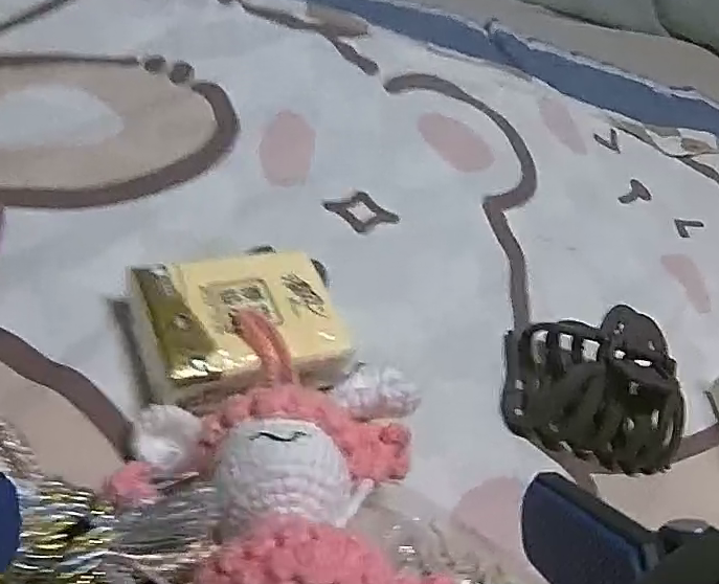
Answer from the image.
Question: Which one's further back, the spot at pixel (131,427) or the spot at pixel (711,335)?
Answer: The spot at pixel (711,335).

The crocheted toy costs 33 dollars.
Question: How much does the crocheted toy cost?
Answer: 33 dollars

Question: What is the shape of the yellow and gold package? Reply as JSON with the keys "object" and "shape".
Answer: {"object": "yellow and gold package", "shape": "rectangular box"}

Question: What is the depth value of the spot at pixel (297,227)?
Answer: Roughly 35.3 cm.

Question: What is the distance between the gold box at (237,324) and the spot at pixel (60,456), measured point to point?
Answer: Roughly 7.8 cm.

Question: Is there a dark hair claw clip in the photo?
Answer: Yes, there is a dark claw clip on the right side.

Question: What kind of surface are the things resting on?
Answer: A pale patterned cloth

